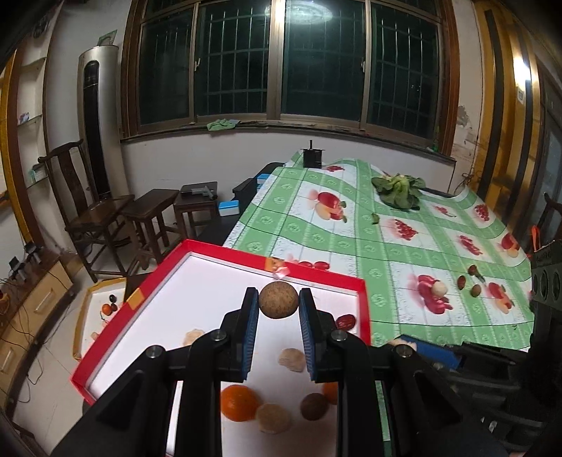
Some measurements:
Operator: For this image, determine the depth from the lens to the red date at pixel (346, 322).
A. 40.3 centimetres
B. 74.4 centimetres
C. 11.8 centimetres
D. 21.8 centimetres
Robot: D. 21.8 centimetres
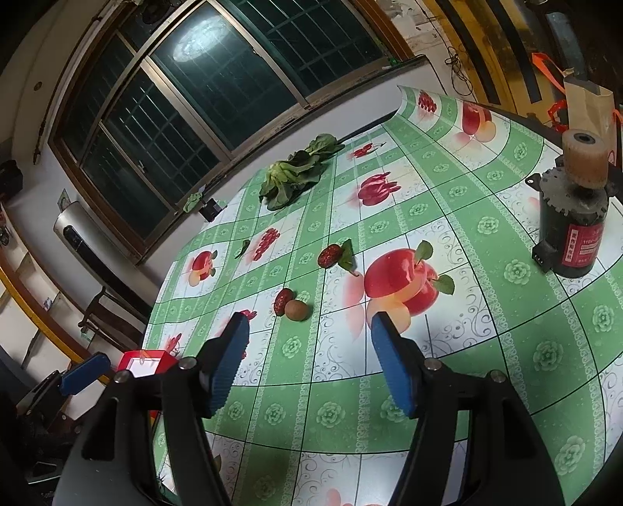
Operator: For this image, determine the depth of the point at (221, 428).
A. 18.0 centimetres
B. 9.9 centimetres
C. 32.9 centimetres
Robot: A. 18.0 centimetres
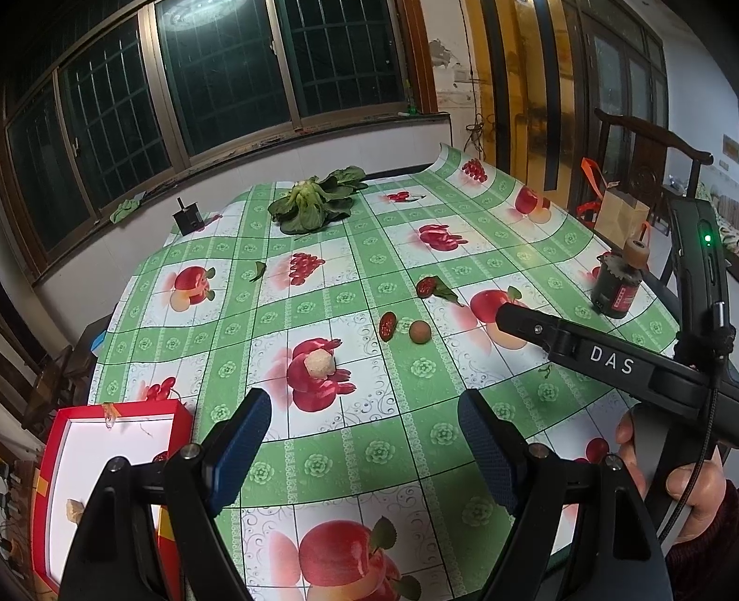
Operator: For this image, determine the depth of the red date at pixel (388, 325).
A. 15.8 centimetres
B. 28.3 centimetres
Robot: B. 28.3 centimetres
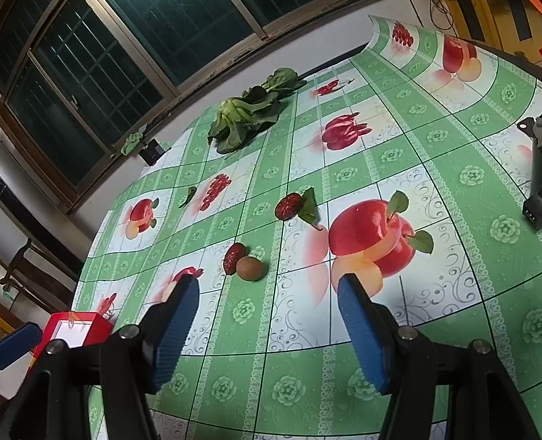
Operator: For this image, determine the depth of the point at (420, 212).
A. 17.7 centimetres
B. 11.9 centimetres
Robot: A. 17.7 centimetres
